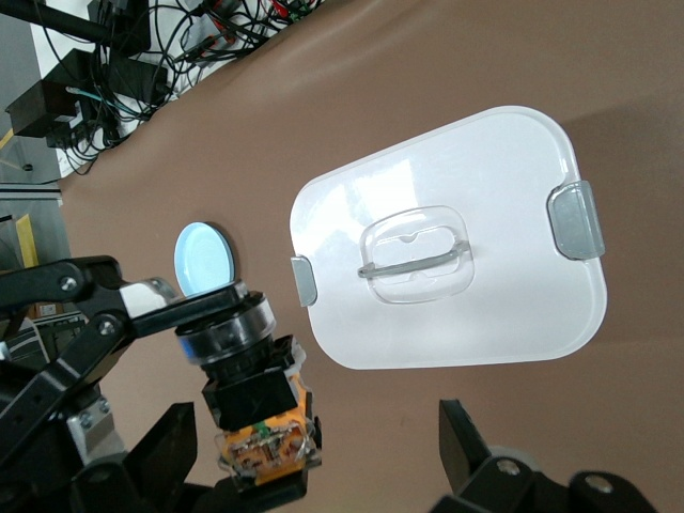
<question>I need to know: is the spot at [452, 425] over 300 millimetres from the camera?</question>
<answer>no</answer>
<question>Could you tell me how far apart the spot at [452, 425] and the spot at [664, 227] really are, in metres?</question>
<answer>~0.442 metres</answer>
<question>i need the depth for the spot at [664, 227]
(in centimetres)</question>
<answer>~43.6 centimetres</answer>
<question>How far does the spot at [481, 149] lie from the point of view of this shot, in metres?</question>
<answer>~0.382 metres</answer>
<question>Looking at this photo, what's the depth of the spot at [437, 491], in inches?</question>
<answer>~24.8 inches</answer>
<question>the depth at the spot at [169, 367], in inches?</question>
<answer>~39.9 inches</answer>
